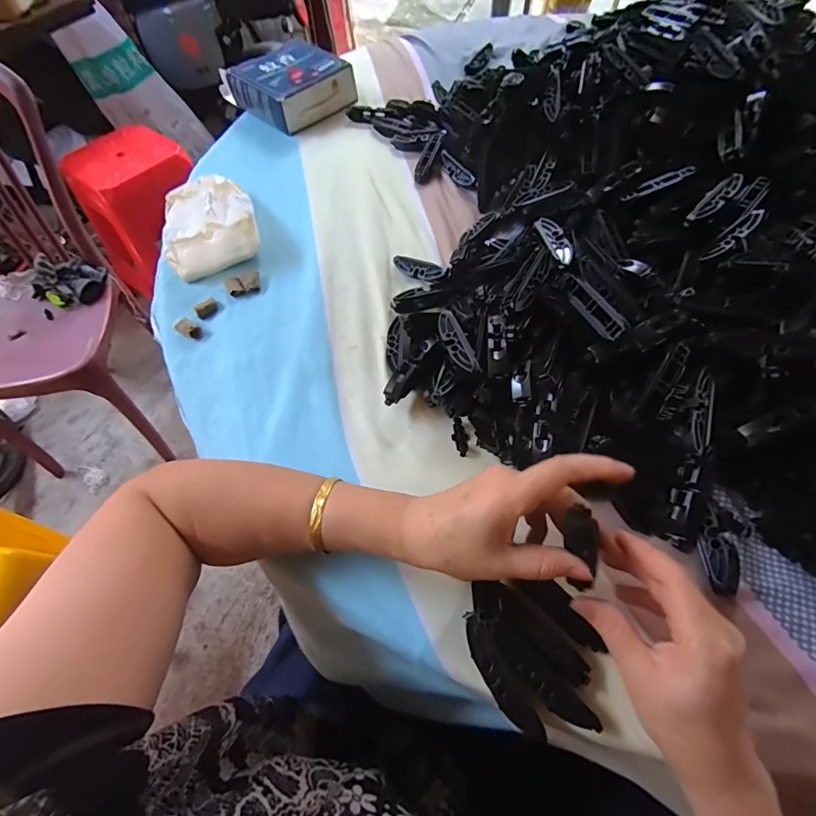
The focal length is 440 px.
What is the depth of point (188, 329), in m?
0.447
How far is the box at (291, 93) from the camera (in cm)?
67.7
